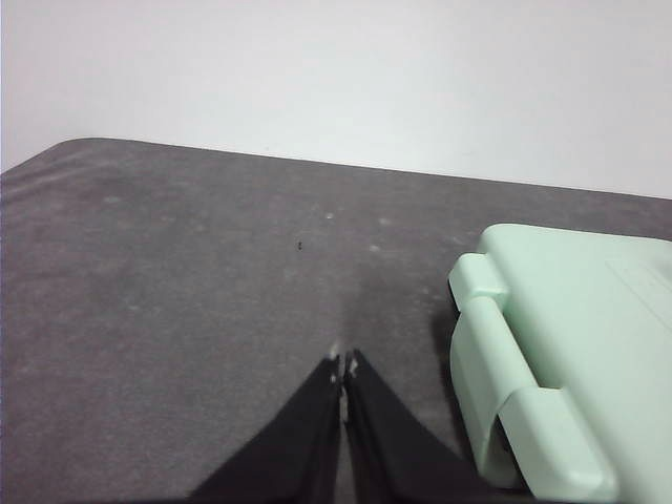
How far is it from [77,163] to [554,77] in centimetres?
63.9

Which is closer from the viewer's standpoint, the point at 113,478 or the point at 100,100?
the point at 113,478

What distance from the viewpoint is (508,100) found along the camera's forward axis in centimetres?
67.9

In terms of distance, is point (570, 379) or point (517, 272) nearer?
point (570, 379)

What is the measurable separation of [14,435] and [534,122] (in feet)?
2.28

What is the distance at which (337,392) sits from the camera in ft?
0.33

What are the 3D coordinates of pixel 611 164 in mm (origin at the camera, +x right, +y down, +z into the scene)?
(407, -134, 730)

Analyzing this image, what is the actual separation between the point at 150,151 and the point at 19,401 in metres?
0.46

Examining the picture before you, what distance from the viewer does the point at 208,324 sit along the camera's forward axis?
34.5 centimetres

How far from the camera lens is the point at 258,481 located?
0.07 meters

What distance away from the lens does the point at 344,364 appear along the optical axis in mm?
120

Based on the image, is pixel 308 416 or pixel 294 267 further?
pixel 294 267

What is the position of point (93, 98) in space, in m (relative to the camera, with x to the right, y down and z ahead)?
(-0.347, -0.215, 0.666)

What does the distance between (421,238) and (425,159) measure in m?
0.24

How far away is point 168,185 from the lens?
56.1cm

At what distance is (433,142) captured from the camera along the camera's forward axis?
70.7cm

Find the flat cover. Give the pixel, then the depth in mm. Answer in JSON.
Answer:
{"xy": [588, 345], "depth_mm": 229}

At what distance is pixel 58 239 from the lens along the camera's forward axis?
42.4cm
